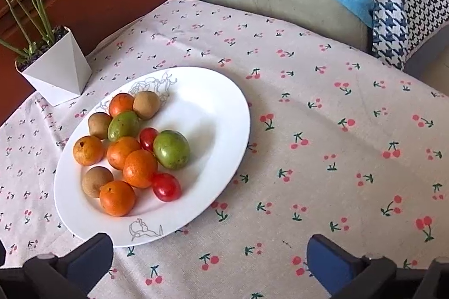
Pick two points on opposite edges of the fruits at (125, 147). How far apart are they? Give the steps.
Real size ≈ 3.1 cm
Opposite edges: (109, 163), (135, 139)
Apparent size = sqrt((135 - 109)^2 + (163 - 139)^2) = 35 px
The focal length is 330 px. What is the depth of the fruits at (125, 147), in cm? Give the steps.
Distance from the camera = focal length * real size / apparent size = 330 * 3.1 / 35 = 29.2 cm
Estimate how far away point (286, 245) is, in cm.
21.1
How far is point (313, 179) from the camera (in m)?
0.23
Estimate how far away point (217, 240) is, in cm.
23.1
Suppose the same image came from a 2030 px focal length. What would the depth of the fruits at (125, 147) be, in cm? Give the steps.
Distance from the camera = focal length * real size / apparent size = 2030 * 3.1 / 35 = 179.8 cm
